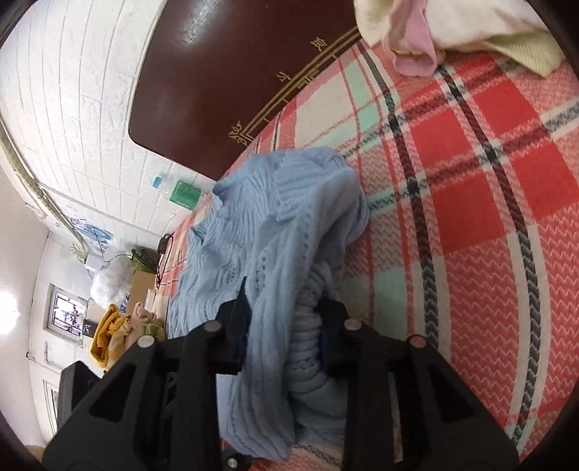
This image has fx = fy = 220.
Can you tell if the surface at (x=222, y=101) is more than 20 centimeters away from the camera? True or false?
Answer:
true
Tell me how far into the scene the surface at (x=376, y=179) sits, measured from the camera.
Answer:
12 centimeters
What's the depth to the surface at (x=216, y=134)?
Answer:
36 centimeters
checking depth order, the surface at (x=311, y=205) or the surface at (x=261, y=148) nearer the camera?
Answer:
the surface at (x=311, y=205)
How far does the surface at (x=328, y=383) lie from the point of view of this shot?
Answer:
7 centimeters
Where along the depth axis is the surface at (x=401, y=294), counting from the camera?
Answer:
9 centimeters
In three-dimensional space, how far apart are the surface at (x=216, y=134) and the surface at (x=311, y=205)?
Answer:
33 centimeters
